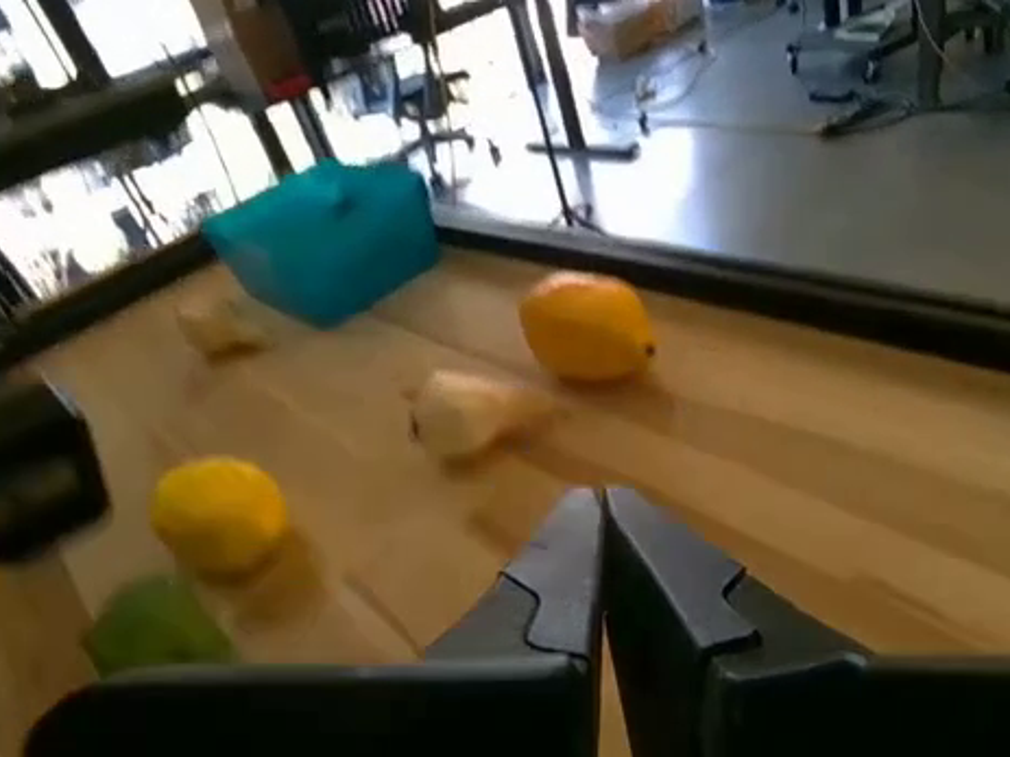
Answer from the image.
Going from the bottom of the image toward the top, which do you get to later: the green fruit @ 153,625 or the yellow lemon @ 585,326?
the yellow lemon
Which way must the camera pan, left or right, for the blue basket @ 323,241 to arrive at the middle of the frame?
left
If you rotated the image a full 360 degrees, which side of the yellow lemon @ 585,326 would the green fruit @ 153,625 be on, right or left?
left
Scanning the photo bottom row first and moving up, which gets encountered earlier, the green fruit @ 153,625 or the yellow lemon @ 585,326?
the green fruit
